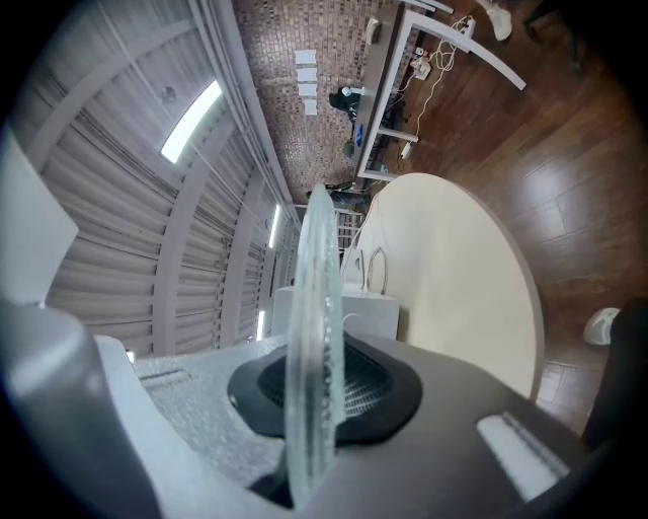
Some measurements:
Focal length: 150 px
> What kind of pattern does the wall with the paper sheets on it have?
A brick pattern
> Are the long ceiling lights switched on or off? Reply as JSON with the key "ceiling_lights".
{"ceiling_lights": "on"}
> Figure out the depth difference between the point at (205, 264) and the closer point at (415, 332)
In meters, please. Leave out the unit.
1.85
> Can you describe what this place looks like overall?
It's a wide fisheye view, turned on its side, of an indoor workspace with a ribbed, pale ceiling, a brick wall and a brown wood-look floor. A cream-coloured table with a rounded edge sits near the middle, with a desk and loose white cables beyond it. A clear, ridged object stands out in the foreground, and part of a person's leg and shoe shows at the right.
